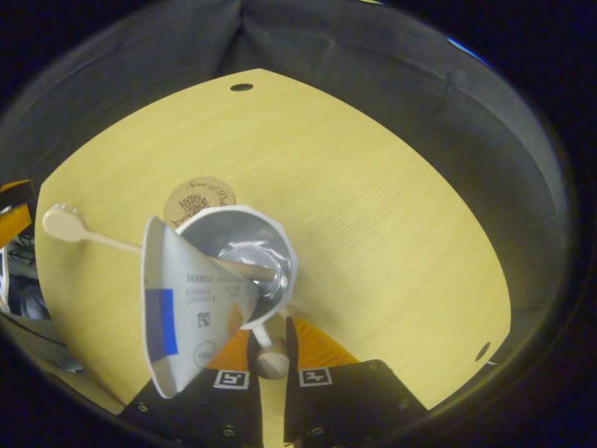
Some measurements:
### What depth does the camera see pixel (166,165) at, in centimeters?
Roughly 26.3 centimeters from the viewpoint.

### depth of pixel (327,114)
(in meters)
That's 0.351 meters.

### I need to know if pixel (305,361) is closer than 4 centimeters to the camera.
No

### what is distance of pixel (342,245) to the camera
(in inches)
The depth is 9.3 inches.

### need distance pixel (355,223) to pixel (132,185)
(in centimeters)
I get 35.3 centimeters.

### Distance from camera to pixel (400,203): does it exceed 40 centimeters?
No

